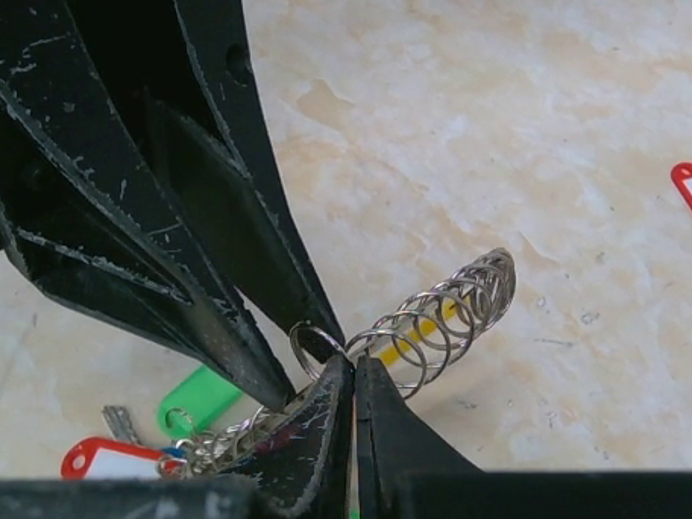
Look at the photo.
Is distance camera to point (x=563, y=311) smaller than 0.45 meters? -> Yes
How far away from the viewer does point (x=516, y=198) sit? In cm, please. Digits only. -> 32.4
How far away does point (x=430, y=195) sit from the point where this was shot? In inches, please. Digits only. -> 12.6
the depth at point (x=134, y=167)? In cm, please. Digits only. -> 12.7
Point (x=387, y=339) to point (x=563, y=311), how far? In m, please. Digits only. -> 0.165
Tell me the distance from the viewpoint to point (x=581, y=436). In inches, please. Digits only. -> 10.0
